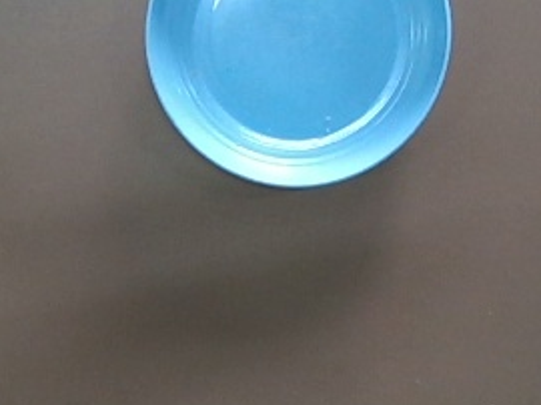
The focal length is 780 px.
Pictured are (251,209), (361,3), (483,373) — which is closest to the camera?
(361,3)

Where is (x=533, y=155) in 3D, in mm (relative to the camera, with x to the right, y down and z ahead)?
(185, -34, 556)

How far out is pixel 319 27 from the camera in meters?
0.520

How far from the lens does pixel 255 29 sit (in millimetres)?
518

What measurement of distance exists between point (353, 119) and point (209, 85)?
0.101 metres

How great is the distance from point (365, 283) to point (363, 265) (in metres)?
0.014

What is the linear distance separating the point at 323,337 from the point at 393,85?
0.626 feet

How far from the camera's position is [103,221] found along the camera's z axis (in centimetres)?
54.8

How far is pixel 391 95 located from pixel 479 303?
0.170 metres

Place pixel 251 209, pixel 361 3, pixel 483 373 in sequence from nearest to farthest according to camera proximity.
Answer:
1. pixel 361 3
2. pixel 251 209
3. pixel 483 373

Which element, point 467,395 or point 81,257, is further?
point 467,395

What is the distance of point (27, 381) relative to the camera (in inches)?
22.51

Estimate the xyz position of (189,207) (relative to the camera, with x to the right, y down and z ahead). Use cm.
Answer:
(-5.8, 0.3, 54.9)

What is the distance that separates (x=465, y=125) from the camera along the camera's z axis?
0.548 m

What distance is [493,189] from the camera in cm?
55.9

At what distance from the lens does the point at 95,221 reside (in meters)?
0.547

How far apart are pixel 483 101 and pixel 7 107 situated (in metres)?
0.330

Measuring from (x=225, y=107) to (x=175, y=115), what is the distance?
0.037m

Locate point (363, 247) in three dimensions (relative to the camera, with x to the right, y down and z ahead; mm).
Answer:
(66, 32, 564)

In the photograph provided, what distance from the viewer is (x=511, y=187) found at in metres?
0.560

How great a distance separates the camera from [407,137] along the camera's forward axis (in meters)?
0.519

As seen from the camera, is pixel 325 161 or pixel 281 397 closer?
pixel 325 161

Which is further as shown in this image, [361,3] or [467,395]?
[467,395]
